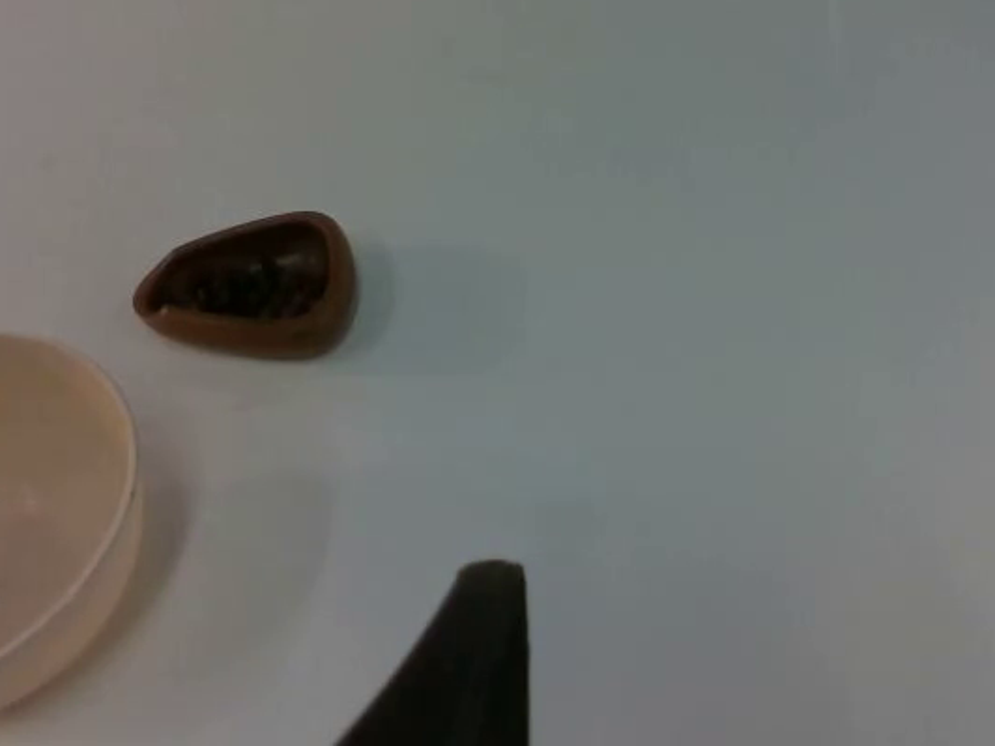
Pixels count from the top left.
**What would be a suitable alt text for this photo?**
A small brown teardrop-shaped dish and a pale round container sit on a light surface, with a dark gripper tip in view.

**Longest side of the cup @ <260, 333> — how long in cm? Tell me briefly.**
The longest side of the cup @ <260, 333> is approximately 9.5 cm.

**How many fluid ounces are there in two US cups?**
There are 16 US fluid ounces in two US cups.

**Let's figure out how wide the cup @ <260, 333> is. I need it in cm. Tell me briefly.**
A grasp on the cup @ <260, 333> requires a jaw opening of about 6.2 cm.

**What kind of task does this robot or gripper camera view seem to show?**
Tabletop object manipulation

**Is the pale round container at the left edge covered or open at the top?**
It is open at the top.

